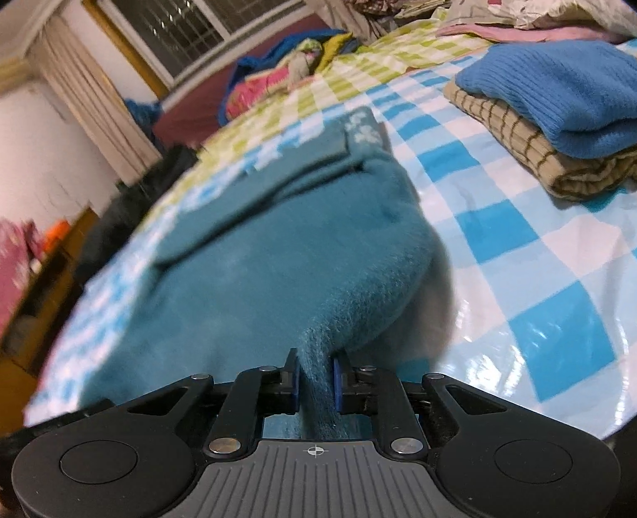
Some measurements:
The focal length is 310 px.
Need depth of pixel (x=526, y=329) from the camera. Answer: 15.0 cm
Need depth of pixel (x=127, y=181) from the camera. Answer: 217.7 cm
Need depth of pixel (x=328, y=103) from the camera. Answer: 69.2 cm
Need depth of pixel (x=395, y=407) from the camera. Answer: 7.0 cm
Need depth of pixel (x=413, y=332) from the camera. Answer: 19.5 cm
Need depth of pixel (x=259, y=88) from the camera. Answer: 168.1 cm
